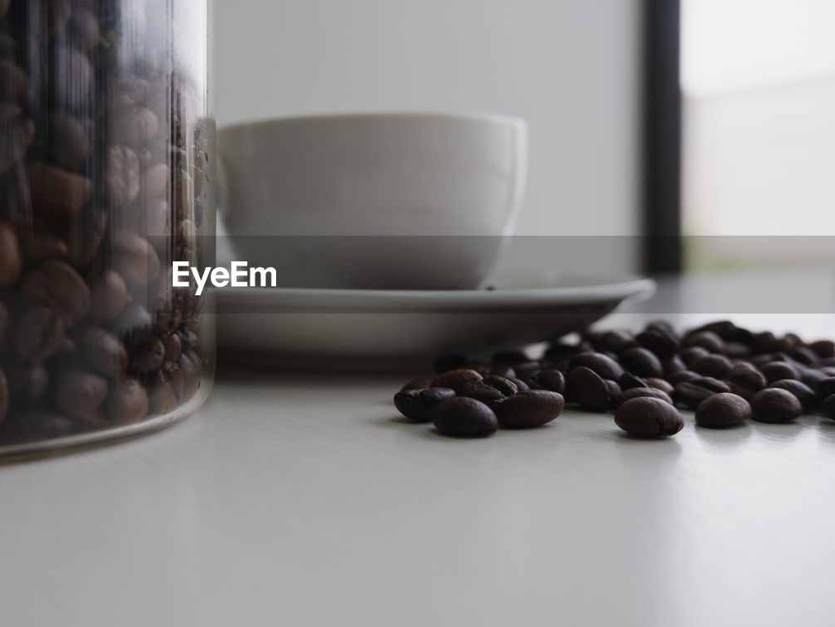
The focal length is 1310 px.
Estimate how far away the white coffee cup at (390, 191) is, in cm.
33.7
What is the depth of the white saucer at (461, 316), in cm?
28.3
